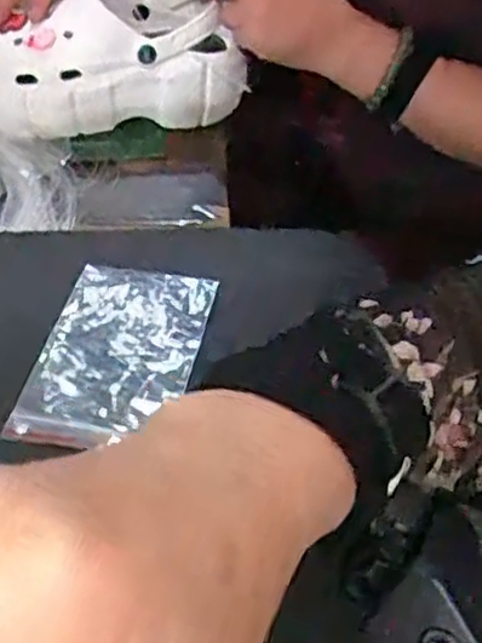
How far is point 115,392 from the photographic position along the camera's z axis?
1.155 feet

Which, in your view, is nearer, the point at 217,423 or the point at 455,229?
the point at 217,423

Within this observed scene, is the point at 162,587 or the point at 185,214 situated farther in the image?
the point at 185,214

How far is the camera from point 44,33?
2.140 ft

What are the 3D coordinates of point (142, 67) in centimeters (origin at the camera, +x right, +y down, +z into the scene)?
(-8.5, -22.0, 66.7)

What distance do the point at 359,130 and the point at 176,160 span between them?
0.558ft

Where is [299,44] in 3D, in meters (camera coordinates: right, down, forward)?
(0.050, -0.235, 0.659)

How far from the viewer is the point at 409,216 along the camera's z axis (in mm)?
757

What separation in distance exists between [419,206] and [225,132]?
19.7cm

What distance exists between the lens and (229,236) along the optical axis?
0.43 metres

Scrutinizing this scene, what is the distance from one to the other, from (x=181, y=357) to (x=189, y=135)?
39.3 centimetres

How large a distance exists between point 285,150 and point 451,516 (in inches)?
19.46

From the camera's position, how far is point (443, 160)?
2.332ft

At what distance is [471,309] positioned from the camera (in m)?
0.32

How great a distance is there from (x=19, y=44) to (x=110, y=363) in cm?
41.1

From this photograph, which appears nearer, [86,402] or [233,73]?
[86,402]

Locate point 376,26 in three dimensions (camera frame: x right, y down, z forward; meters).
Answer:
(0.112, -0.247, 0.650)

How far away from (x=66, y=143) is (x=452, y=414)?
48.9 centimetres

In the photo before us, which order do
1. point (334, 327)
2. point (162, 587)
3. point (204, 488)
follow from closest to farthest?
point (162, 587) → point (204, 488) → point (334, 327)

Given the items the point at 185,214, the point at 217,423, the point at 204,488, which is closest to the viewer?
the point at 204,488

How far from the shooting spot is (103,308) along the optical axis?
38.7 cm

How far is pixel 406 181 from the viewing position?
2.411ft

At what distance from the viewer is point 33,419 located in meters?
0.34
